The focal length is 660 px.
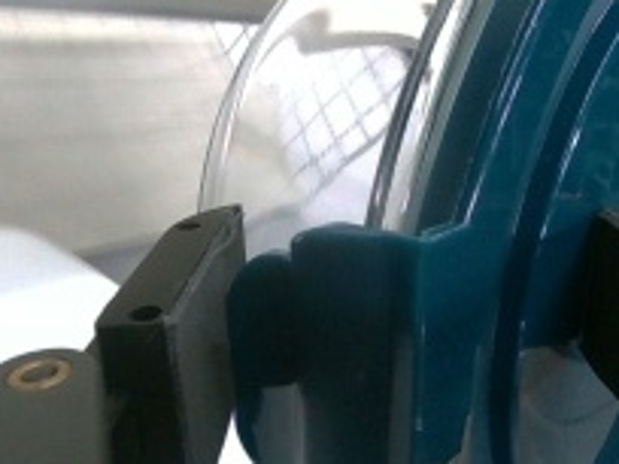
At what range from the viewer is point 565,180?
9.6 cm

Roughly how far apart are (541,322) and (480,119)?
0.113 ft

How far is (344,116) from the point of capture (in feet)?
0.363

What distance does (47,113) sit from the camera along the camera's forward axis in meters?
0.376

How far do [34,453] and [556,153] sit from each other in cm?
7.6

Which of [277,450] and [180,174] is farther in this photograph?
[180,174]

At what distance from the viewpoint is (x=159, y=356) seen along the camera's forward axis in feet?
0.253

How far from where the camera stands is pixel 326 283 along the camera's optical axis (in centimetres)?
8.6

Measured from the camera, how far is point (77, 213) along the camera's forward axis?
14.09 inches

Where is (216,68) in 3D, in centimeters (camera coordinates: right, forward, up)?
(-6.3, 47.3, 11.3)

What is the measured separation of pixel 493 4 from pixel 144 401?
0.068 meters

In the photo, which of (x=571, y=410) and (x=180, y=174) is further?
(x=180, y=174)

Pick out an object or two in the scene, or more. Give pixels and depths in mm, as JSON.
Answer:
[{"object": "teal lid", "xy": [581, 213], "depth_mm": 102}]

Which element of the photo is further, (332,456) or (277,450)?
(277,450)

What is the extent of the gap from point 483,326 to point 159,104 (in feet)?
1.202

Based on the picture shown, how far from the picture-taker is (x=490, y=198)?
0.086 m

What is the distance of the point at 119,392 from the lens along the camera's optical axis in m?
0.079

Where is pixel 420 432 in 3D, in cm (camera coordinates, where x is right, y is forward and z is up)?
(1.5, 8.5, -2.6)
